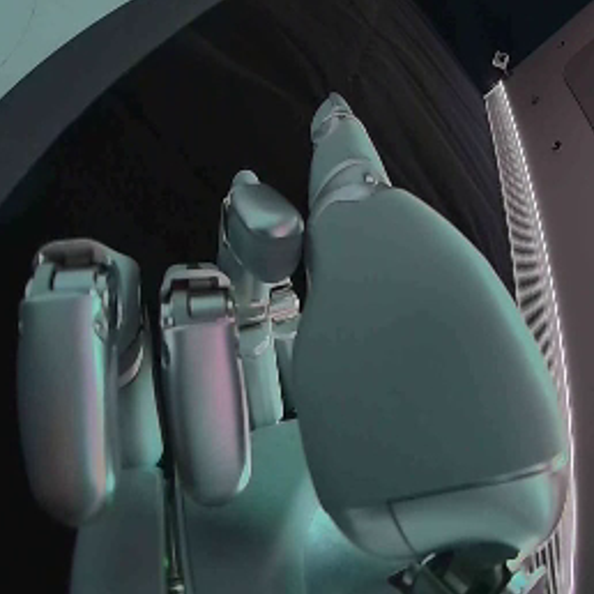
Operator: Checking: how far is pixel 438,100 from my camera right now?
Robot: About 153.0 centimeters.
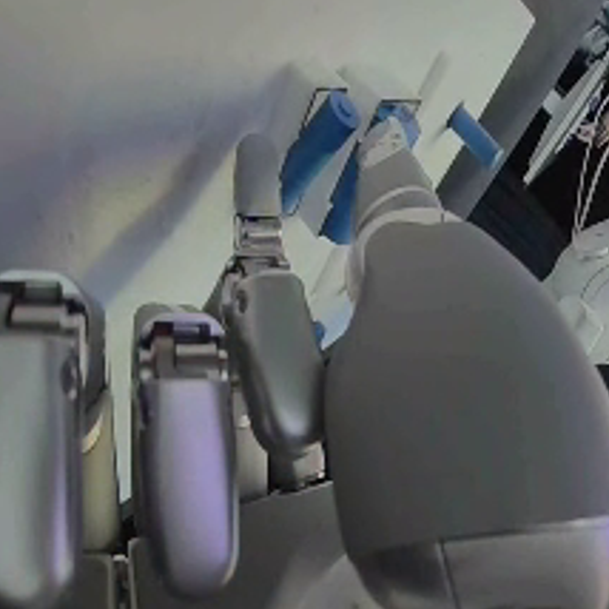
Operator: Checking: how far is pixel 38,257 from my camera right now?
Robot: About 10.0 centimeters.
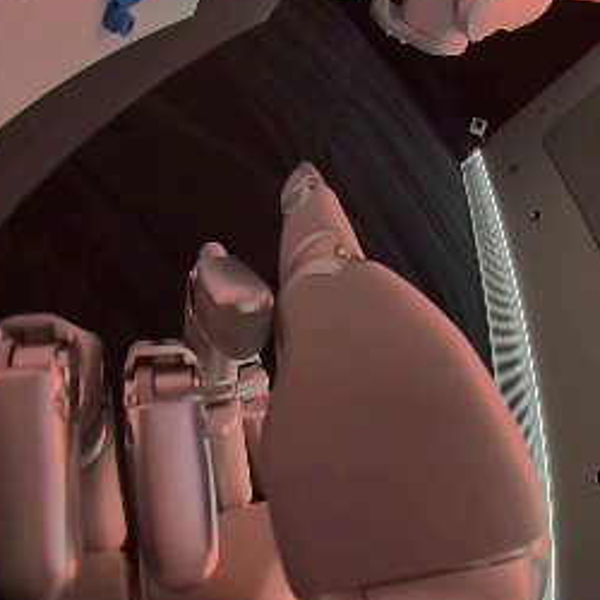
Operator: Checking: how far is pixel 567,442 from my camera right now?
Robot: About 122.9 centimeters.
